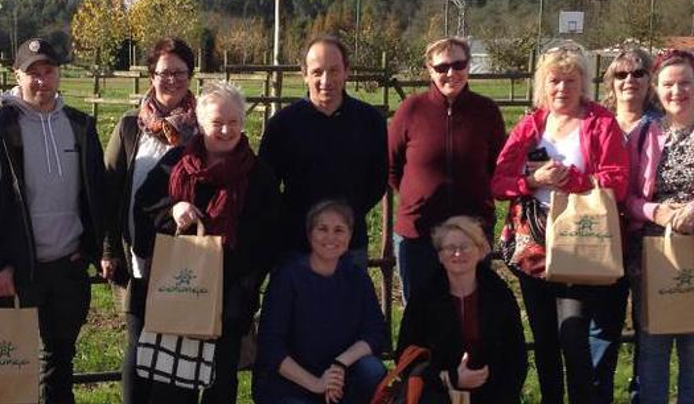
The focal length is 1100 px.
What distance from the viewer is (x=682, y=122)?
5.12 m

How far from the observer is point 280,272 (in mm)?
4985

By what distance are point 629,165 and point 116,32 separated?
42442mm

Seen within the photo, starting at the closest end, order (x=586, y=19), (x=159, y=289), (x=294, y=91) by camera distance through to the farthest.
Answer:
1. (x=159, y=289)
2. (x=294, y=91)
3. (x=586, y=19)

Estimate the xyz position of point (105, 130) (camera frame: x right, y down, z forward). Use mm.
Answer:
(-4146, -1230, 18624)

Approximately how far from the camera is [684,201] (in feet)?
16.8

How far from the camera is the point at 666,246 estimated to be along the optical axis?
504 centimetres

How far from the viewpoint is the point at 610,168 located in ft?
16.3

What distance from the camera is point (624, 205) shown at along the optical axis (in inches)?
204

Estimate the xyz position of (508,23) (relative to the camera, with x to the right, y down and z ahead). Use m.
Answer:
(6.46, -7.23, 45.11)

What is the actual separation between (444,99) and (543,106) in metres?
0.45

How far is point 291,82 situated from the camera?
37789mm

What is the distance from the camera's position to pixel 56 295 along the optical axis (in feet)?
15.9

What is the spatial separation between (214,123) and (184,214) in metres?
0.41

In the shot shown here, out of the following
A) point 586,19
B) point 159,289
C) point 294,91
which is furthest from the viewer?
point 586,19

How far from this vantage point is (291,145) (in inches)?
201

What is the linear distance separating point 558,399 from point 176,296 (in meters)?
1.94

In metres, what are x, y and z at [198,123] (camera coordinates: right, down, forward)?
(-0.65, -0.34, 4.78)

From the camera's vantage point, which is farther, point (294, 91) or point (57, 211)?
point (294, 91)

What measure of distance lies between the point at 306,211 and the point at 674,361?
3055 millimetres

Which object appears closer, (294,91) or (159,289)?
(159,289)

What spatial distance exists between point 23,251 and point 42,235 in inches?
4.3

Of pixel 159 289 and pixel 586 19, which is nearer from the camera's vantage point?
pixel 159 289
